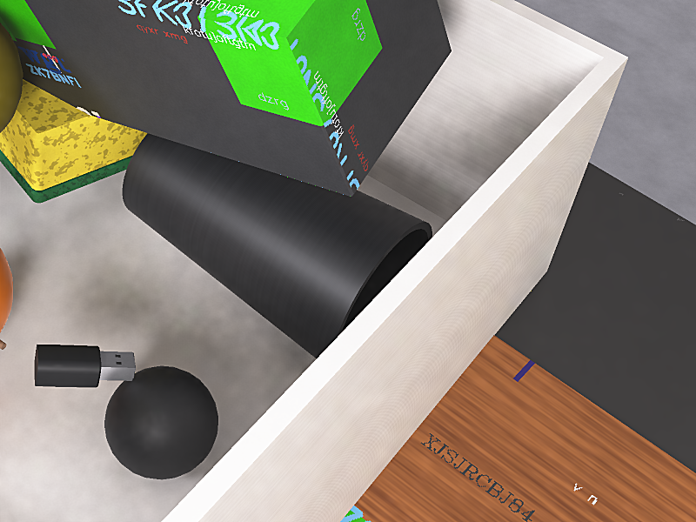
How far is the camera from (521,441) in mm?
456

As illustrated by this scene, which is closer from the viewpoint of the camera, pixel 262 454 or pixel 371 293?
pixel 262 454

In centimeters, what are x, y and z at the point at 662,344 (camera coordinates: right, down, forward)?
(13.4, 3.6, 49.9)

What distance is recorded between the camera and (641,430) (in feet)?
1.54

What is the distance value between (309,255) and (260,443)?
134mm

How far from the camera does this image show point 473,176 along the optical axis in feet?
1.65

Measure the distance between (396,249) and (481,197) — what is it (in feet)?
0.34

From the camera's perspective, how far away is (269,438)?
303mm

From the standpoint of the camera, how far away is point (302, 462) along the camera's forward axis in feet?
1.11

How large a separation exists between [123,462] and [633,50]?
1.38 m

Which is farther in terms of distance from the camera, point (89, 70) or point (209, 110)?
point (89, 70)

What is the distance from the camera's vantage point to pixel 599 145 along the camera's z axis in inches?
59.21

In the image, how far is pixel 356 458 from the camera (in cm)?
39.2

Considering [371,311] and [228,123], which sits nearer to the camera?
[371,311]

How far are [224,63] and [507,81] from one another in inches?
5.57

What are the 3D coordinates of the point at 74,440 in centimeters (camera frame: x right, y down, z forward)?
(-10.0, 6.6, 42.9)

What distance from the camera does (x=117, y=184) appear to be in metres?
0.52
